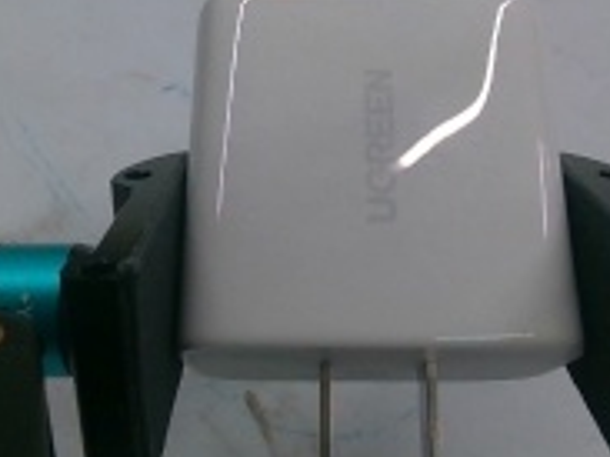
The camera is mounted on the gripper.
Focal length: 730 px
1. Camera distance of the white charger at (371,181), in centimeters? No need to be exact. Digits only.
9
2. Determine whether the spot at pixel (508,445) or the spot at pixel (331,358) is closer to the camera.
spot at pixel (331,358)
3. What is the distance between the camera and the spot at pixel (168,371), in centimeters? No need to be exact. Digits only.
9
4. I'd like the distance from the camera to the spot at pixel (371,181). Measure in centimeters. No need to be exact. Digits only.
9
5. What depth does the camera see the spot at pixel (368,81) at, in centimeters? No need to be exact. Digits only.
10
